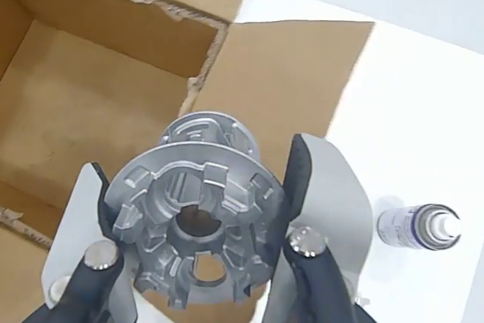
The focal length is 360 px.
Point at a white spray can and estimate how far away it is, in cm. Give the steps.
Location: (415, 226)
Endpoints: (418, 205), (418, 249)
Size in the image = 249 - 205 = 44 px
True size ~ 4.2 cm
Distance = focal length * true size / size in the image = 360 * 4.2 / 44 = 34.4 cm
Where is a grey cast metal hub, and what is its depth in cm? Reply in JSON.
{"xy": [193, 220], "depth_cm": 11.3}
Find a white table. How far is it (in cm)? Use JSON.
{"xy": [464, 112], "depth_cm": 44.1}
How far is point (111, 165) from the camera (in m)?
0.44
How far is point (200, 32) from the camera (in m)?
0.33
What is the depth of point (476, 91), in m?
0.45
